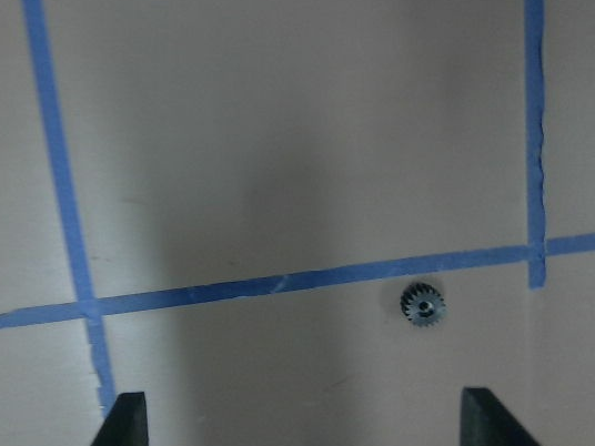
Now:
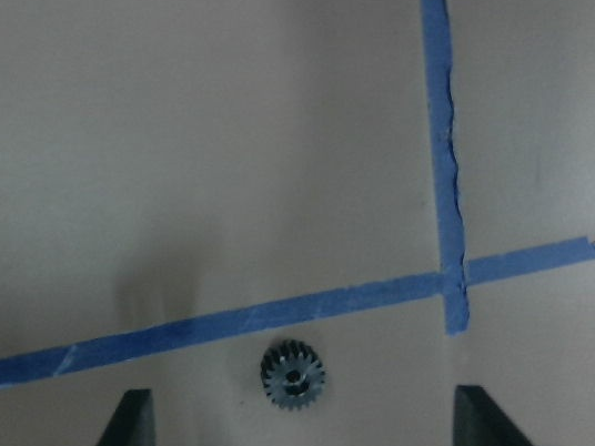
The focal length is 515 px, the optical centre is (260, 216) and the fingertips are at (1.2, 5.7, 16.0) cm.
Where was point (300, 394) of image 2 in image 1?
[428, 317]
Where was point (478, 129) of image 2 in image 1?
[561, 151]
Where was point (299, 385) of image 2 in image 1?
[427, 311]
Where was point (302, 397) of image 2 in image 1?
[429, 319]
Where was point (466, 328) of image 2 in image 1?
[543, 286]
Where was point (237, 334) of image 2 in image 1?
[387, 277]
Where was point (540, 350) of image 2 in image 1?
out of view
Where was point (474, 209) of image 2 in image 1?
[554, 204]
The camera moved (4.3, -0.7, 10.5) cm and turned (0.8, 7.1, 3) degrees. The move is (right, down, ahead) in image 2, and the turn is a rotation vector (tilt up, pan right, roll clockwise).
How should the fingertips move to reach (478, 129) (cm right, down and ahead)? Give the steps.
In image 1: (561, 151)
Lens distortion: small
Without the rotation = (561, 151) rotated by (-0.8, -7.1, -3) degrees = (477, 149)
Disparity in y = 149 - 129 = 20 px
Pixels from centre = 149 - 216 = -67 px
Depth = (focal length * move down - pixels from centre * move ahead) / disparity = (515 * (-0.7) - (-67) * 10.5) / 20 = (-360.5 - (-703.5)) / 20 = 343 / 20 = 17.1 cm
Right of the camera = (x - centre x) * depth / focal length = (478 - 260) * 17.1 / 515 = 7.2 cm
Down from the camera = (y - centre y) * depth / focal length = (129 - 216) * 17.1 / 515 = -2.9 cm
Offset = (right, down, depth) - fingertips = (7.2, -2.9, 17.1) - (1.2, 5.7, 16.0) = (6.0, -8.6, 1.1) cm
Between the fingers? no
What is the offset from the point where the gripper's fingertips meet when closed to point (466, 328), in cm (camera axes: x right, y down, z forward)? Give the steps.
In image 1: (543, 286)
Lens distortion: small
Without the rotation = (543, 286) rotated by (-0.8, -7.1, -3) degrees = (468, 277)
Disparity in y = 277 - 328 = -51 px
Pixels from centre = 277 - 216 = 61 px
Depth = (focal length * move down - pixels from centre * move ahead) / disparity = (515 * (-0.7) - 61 * 10.5) / (-51) = (-360.5 - 640.5) / (-51) = -1001 / (-51) = 19.6 cm
Right of the camera = (x - centre x) * depth / focal length = (466 - 260) * 19.6 / 515 = 7.8 cm
Down from the camera = (y - centre y) * depth / focal length = (328 - 216) * 19.6 / 515 = 4.3 cm
Offset = (right, down, depth) - fingertips = (7.8, 4.3, 19.6) - (1.2, 5.7, 16.0) = (6.6, -1.4, 3.6) cm
Between the fingers? no
